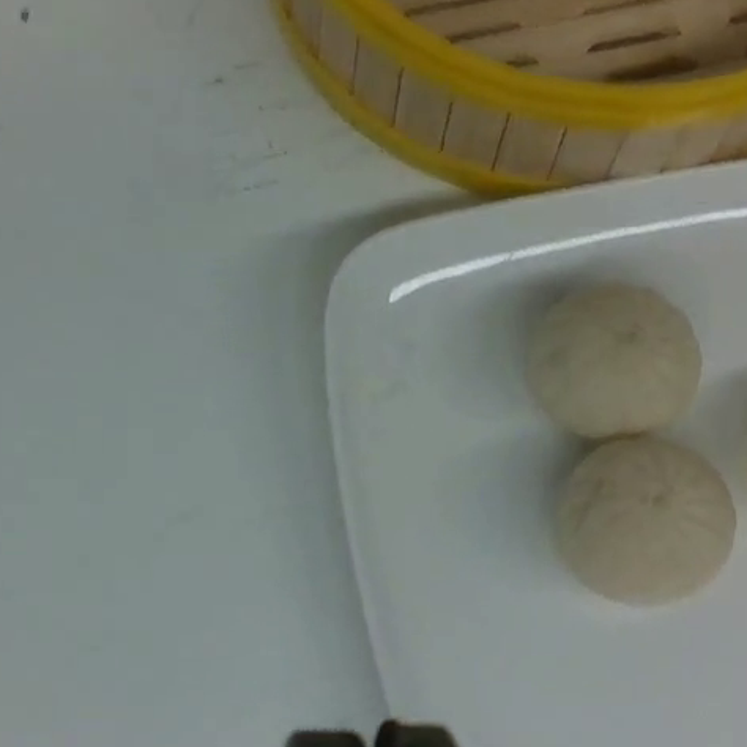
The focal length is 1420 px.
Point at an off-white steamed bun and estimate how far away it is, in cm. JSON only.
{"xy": [615, 360], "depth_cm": 42.2}
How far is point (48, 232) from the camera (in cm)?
48.3
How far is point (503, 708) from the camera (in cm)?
43.1
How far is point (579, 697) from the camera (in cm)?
43.2
